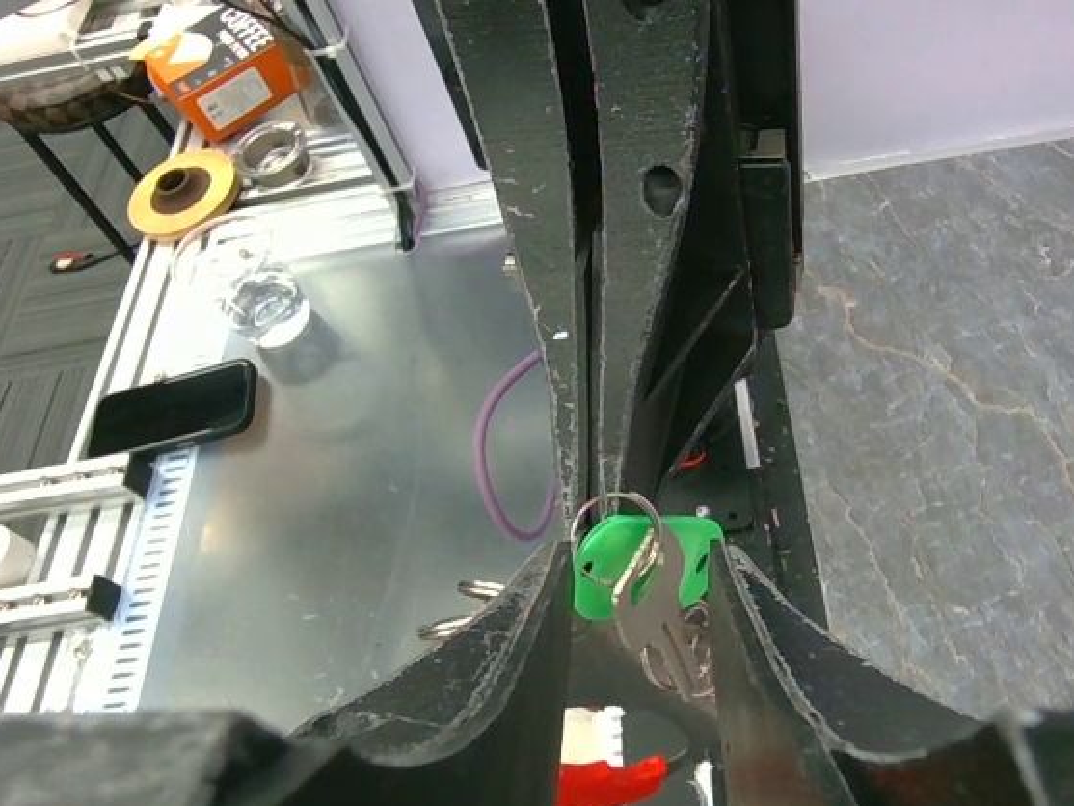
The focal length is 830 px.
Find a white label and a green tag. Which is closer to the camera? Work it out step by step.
White label: pixel (241, 95), depth: about 90.0 cm
Green tag: pixel (610, 544), depth: about 16.6 cm
Comparison: 16.6 < 90.0
Answer: green tag
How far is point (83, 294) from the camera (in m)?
2.081
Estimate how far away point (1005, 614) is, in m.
0.534
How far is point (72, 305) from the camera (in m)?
2.065
